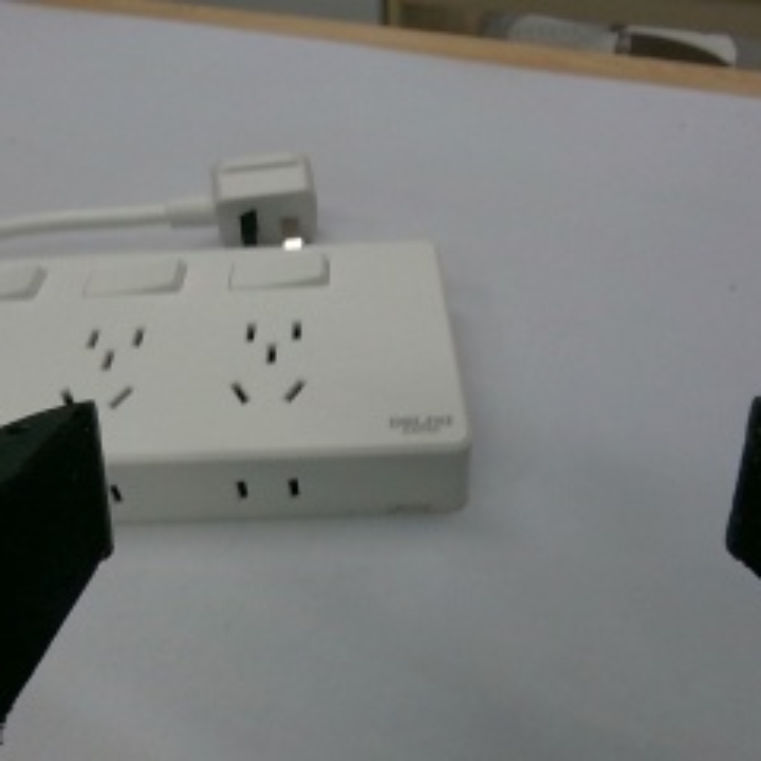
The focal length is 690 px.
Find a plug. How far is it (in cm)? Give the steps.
Pixel: (261, 182)
Endpoints: (214, 201), (315, 201)
Span in the image = 315 - 214 = 101 px
Actual span ≈ 3.5 cm
Depth = focal length × actual span / span in the image = 690 × 3.5 / 101 = 23.9 cm
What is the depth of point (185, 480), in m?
0.167
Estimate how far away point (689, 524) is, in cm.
17.1
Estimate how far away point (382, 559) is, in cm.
16.7
